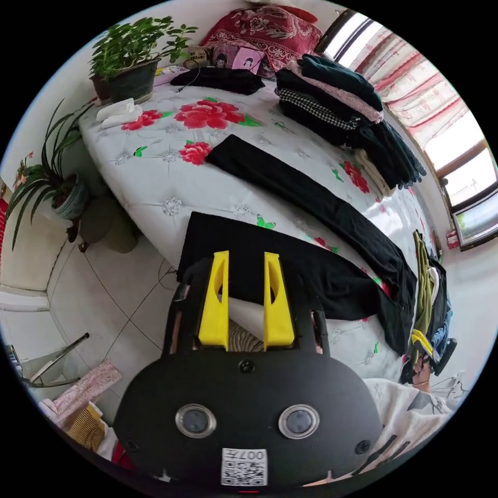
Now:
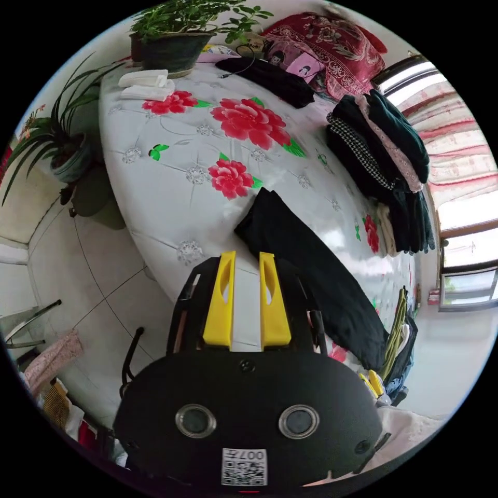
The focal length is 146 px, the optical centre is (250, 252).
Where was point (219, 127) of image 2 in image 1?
[182, 125]
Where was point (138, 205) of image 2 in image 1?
[131, 187]
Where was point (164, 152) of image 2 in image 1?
[144, 150]
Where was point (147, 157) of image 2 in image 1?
[133, 157]
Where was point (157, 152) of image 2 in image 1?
[139, 152]
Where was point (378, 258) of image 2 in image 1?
[372, 198]
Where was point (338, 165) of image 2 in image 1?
[298, 126]
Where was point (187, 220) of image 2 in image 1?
[167, 184]
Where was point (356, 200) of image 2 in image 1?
[327, 150]
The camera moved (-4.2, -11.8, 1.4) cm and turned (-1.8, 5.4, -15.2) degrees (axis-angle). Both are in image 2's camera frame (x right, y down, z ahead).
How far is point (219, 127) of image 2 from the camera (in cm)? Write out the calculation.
In image 1: (182, 125)
Lens distortion: too large to triangulate
Depth ≈ 22.4 cm
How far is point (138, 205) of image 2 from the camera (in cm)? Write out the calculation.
In image 1: (131, 187)
Lens distortion: too large to triangulate
Depth ≈ 16.1 cm
